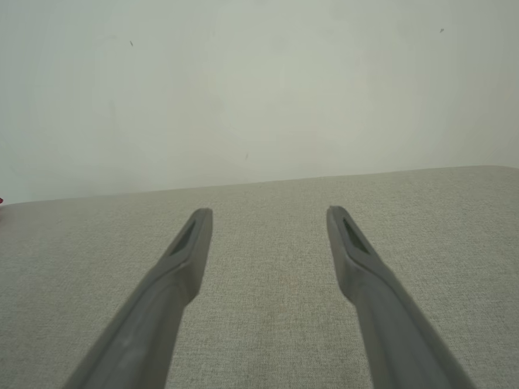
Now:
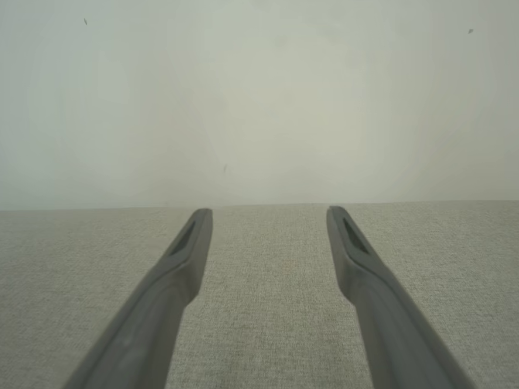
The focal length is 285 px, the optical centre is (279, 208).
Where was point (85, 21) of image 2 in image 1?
[124, 55]
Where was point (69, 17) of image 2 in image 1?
[111, 53]
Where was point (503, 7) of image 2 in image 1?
[452, 3]
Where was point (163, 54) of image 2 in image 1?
[187, 74]
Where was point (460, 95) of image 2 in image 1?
[426, 76]
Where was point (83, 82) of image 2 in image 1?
[126, 103]
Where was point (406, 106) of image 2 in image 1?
[384, 91]
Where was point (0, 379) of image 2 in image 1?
hidden
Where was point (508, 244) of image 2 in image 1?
[460, 185]
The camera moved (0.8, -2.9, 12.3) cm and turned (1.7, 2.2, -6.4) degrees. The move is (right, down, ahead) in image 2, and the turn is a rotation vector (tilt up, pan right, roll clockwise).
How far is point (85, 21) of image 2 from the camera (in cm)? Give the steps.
Match in image 1: (124, 55)
Lens distortion: too large to triangulate
Depth ≈ 42.9 cm
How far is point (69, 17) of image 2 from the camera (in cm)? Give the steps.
Match in image 1: (111, 53)
Lens distortion: too large to triangulate
Depth ≈ 42.8 cm
